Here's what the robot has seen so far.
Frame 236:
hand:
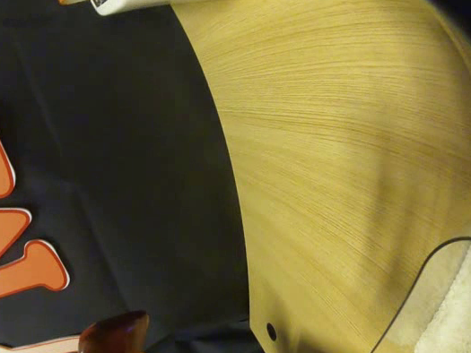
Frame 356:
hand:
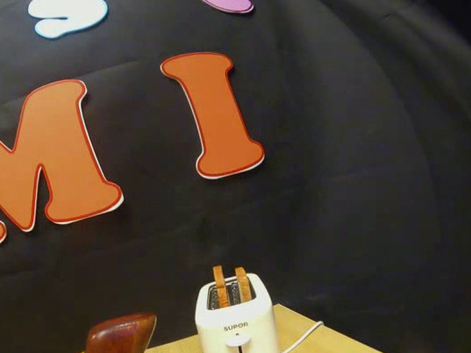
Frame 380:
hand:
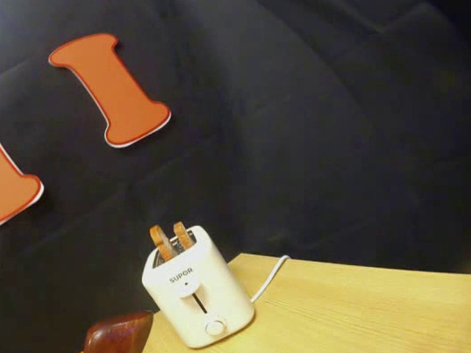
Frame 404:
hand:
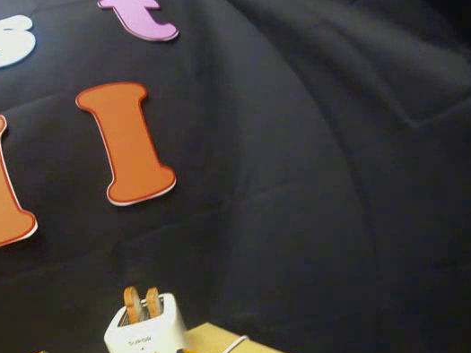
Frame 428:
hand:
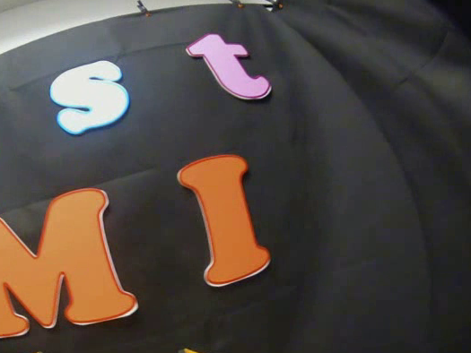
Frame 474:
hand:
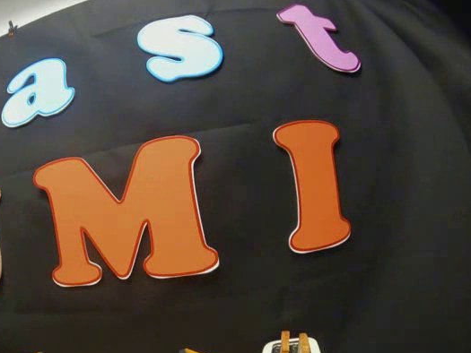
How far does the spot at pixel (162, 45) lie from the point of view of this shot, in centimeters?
Approx. 62.8 centimeters.
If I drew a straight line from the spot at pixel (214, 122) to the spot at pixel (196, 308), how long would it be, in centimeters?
Approx. 43.2 centimeters.
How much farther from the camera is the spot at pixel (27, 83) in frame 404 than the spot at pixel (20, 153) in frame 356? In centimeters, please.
6.5 centimeters.
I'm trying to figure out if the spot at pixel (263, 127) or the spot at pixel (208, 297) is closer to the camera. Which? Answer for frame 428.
The spot at pixel (208, 297).
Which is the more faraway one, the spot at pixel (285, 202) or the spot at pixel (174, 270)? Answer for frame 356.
The spot at pixel (285, 202).
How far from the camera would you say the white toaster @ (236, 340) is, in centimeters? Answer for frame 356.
Approx. 35.7 centimeters.
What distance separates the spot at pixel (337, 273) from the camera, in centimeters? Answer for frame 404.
Approx. 58.9 centimeters.
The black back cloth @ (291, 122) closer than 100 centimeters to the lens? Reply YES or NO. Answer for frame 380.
YES.
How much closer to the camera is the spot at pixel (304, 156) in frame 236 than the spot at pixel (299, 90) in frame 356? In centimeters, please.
22.0 centimeters.
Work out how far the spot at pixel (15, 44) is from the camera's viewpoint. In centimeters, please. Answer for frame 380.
Approx. 43.7 centimeters.
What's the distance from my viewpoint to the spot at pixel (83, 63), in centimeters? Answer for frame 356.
Approx. 49.0 centimeters.
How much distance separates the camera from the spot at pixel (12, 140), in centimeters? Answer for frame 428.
Approx. 52.5 centimeters.
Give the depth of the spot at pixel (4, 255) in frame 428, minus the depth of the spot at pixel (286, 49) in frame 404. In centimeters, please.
-27.8 centimeters.
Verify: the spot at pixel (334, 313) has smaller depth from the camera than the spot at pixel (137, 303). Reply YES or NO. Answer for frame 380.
YES.
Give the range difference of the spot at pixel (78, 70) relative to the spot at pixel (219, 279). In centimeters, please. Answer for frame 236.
Approx. -25.5 centimeters.
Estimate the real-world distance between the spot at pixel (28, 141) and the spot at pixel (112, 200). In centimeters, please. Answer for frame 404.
Approx. 22.1 centimeters.
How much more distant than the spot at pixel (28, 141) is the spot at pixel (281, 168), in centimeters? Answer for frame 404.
Approx. 19.0 centimeters.
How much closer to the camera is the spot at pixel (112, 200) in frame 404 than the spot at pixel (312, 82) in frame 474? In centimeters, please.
11.3 centimeters.
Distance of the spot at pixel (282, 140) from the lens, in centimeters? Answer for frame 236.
Approx. 45.4 centimeters.
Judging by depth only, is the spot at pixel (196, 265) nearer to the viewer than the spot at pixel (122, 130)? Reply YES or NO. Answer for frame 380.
YES.
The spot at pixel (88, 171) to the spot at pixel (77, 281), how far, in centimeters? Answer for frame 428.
Approx. 26.2 centimeters.
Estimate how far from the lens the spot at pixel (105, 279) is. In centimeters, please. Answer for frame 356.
Approx. 47.6 centimeters.
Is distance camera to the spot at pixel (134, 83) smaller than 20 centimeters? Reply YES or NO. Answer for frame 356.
NO.
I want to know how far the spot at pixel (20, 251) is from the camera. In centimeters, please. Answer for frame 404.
Approx. 40.4 centimeters.
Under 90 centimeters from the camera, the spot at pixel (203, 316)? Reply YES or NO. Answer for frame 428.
YES.
